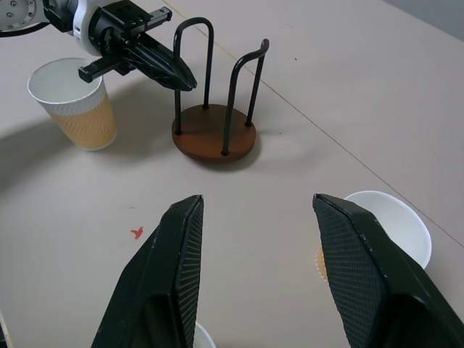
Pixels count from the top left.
Operator: narrower than 5 cm, the cup near (77, 104)?
Robot: no
